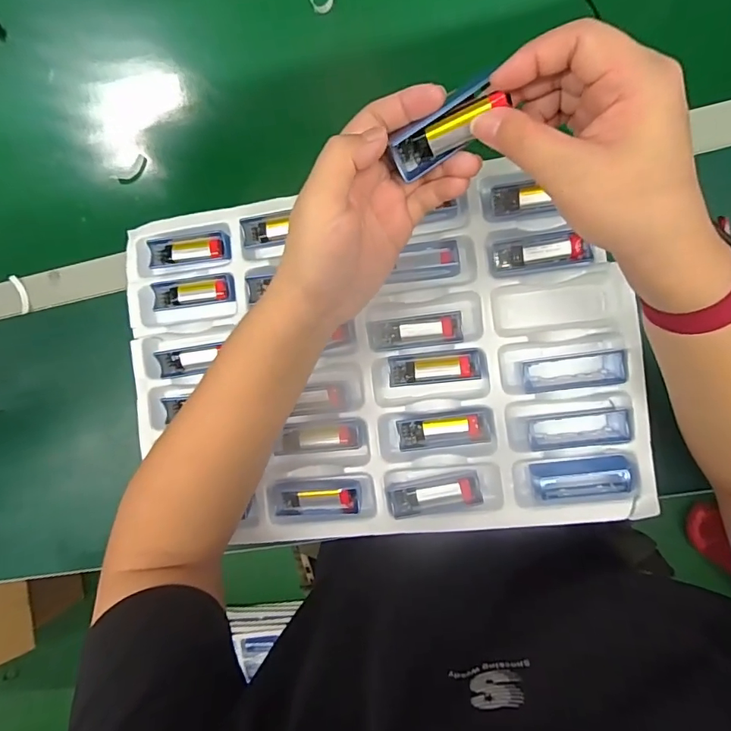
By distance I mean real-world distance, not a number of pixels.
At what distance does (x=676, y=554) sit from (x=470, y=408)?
354mm

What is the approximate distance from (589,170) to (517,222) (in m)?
0.167

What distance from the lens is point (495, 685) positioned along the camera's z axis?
25.8cm

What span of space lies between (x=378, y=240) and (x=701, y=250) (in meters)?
0.182

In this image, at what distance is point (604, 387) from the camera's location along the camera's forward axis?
15.18 inches

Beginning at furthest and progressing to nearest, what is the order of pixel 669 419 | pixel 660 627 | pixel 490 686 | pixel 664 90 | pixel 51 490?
pixel 51 490
pixel 669 419
pixel 660 627
pixel 490 686
pixel 664 90

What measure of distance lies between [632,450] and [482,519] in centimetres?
13.6

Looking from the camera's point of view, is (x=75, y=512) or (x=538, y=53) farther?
(x=75, y=512)

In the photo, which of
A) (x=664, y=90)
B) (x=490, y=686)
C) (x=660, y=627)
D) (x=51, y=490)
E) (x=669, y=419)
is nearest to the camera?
(x=664, y=90)

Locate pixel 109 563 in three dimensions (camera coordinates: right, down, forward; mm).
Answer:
(-189, 146, 345)

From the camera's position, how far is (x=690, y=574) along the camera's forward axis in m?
0.533

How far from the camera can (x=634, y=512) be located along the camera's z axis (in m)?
0.388

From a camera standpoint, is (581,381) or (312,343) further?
(581,381)

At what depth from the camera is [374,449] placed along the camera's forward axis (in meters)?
0.420

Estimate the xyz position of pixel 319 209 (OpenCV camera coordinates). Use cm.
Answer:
(-2.5, -8.5, 25.5)

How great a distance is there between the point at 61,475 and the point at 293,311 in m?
0.535

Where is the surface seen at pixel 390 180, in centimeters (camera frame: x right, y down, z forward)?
(1.6, -11.9, 30.1)

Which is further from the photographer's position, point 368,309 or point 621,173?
point 368,309

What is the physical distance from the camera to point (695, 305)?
10.42 inches

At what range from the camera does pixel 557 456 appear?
1.304 ft

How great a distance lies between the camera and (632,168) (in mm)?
228

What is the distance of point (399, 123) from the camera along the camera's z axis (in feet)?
0.926

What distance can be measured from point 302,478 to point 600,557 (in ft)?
0.849
